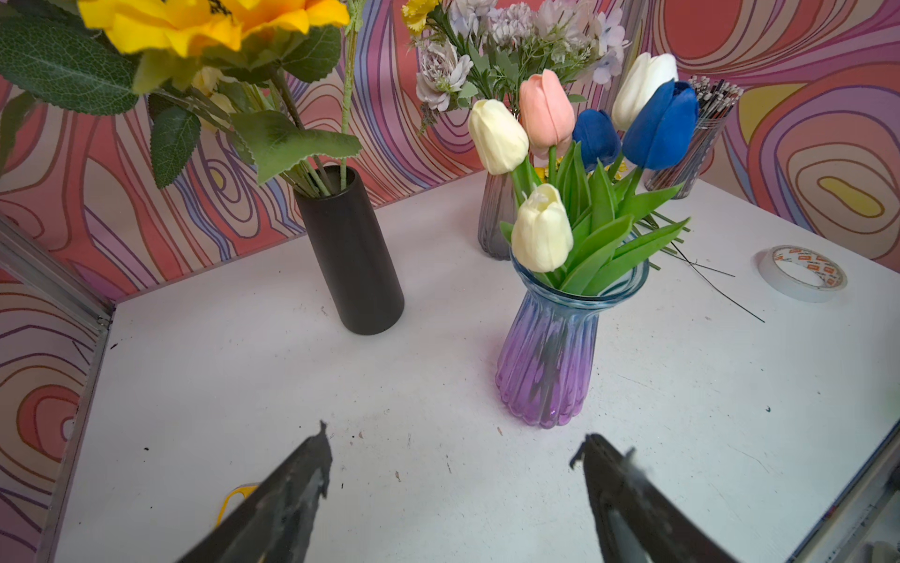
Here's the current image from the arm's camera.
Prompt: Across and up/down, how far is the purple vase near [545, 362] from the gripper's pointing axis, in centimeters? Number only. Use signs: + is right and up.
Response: 8.7, -11.0

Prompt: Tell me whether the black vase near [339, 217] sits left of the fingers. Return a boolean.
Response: True

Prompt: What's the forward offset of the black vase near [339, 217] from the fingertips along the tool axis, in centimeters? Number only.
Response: 26.1

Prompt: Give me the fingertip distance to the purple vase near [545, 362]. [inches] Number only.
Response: 8.5

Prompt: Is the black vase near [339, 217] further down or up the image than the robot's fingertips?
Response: Up

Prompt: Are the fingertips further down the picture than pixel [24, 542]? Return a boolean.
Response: False

